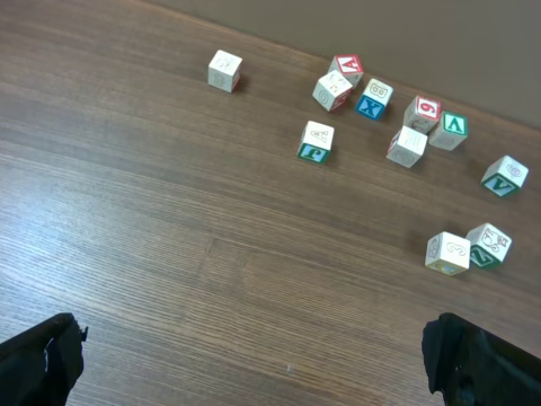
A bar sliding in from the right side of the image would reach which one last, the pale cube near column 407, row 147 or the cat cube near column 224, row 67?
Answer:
the cat cube
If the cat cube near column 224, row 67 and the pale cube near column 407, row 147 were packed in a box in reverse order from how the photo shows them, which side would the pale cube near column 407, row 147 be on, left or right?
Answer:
left
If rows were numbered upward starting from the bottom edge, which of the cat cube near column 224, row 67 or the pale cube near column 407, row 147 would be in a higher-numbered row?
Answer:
the cat cube
